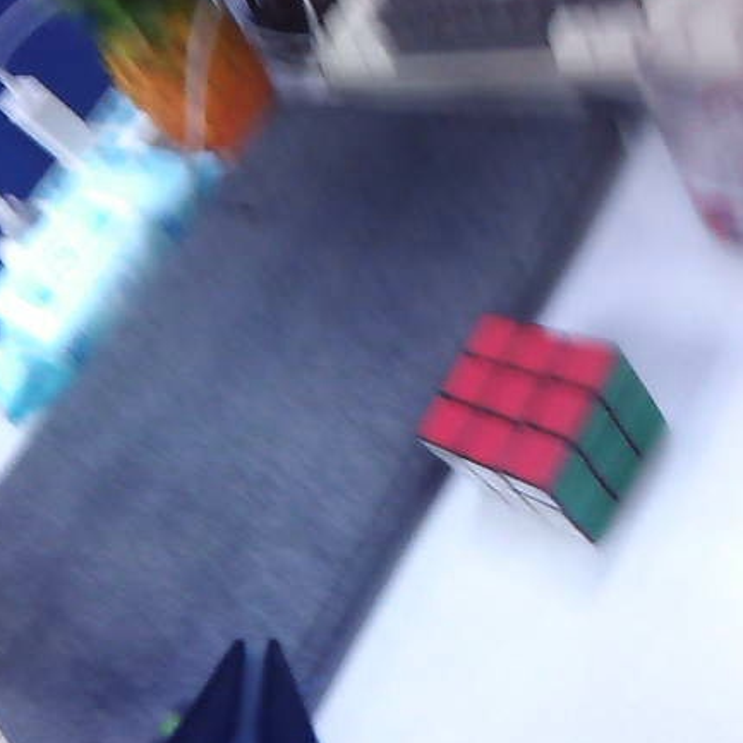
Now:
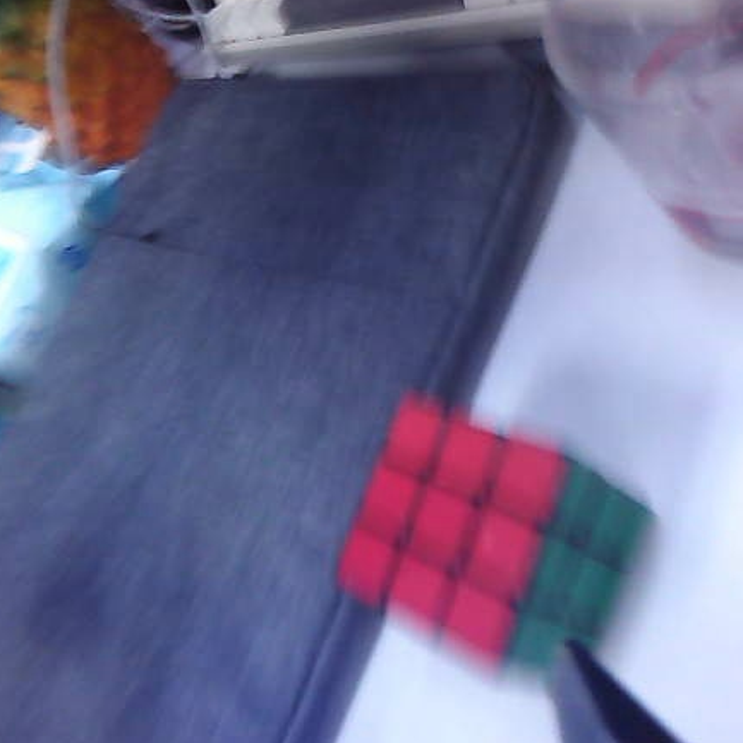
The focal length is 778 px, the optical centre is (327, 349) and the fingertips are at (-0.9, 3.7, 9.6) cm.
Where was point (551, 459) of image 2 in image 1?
[604, 354]
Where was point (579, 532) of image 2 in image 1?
[617, 412]
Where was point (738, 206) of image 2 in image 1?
out of view
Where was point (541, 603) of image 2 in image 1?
[586, 451]
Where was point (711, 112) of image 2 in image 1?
out of view
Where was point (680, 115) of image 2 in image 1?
[726, 133]
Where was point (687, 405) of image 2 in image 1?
[702, 353]
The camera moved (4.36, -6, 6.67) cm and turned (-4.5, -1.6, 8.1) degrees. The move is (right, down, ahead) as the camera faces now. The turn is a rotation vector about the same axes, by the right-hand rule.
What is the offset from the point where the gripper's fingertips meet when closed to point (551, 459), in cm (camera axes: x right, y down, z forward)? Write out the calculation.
Match in image 1: (604, 354)
Lens distortion: small
Without the rotation = (604, 354) rotated by (4.5, 1.6, -8.1) degrees = (624, 251)
Parallax in y = 251 - 459 = -208 px
Pixels from centre = 251 - 349 = -98 px
Depth = (focal length * move down - pixels from centre * move ahead) / parallax = (778 * (-6) - (-98) * 6.67) / (-208) = (-4668 - (-653.66)) / (-208) = -4014.34 / (-208) = 19.3 cm
Right of the camera = (x - centre x) * depth / focal length = (551 - 327) * 19.3 / 778 = 5.6 cm
Down from the camera = (y - centre y) * depth / focal length = (459 - 349) * 19.3 / 778 = 2.7 cm
From the fingertips = (right, down, depth) - fingertips = (5.6, 2.7, 19.3) - (-0.9, 3.7, 9.6) = (6.5, -1.0, 9.7) cm
Would the fingertips close on that exact spot? no
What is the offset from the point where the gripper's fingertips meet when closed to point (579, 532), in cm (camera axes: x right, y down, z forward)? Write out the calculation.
Match in image 1: (617, 412)
Lens distortion: small
Without the rotation = (617, 412) rotated by (4.5, 1.6, -8.1) degrees = (643, 308)
Parallax in y = 308 - 532 = -224 px
Pixels from centre = 308 - 349 = -41 px
Depth = (focal length * move down - pixels from centre * move ahead) / parallax = (778 * (-6) - (-41) * 6.67) / (-224) = (-4668 - (-273.47)) / (-224) = -4394.53 / (-224) = 19.6 cm
Right of the camera = (x - centre x) * depth / focal length = (579 - 327) * 19.6 / 778 = 6.3 cm
Down from the camera = (y - centre y) * depth / focal length = (532 - 349) * 19.6 / 778 = 4.6 cm
From the fingertips = (right, down, depth) - fingertips = (6.3, 4.6, 19.6) - (-0.9, 3.7, 9.6) = (7.2, 0.9, 10.0) cm
Would the fingertips close on that exact spot? no
